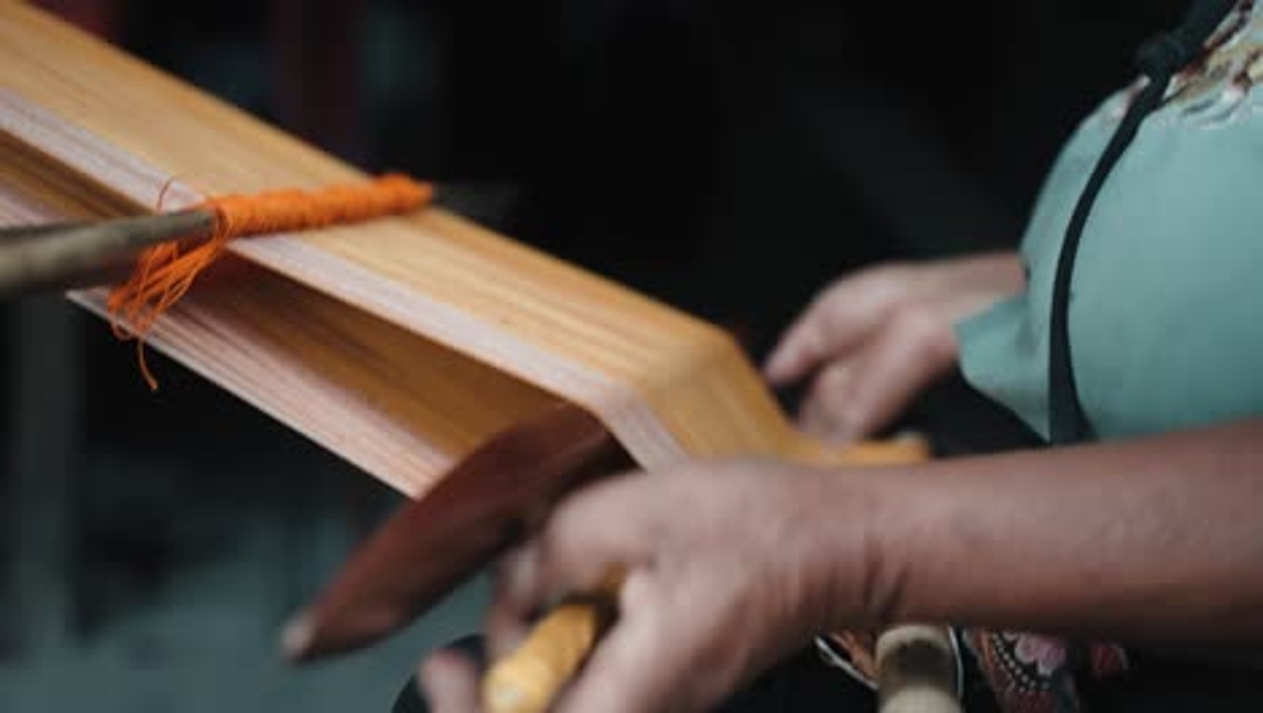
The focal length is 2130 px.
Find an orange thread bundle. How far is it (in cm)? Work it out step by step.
Location: (246, 222)
Endpoints: (109, 306), (430, 185)
Size in the image = sqrt((430 - 109)**2 + (306 - 185)**2) = 343 px
Physical size ~ 15.0 cm
Depth = focal length * physical size / size in the image = 2130 * 15.0 / 343 = 93.1 cm
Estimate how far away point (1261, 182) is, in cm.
91.9
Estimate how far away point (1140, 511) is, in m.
0.805
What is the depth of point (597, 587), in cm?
78.2
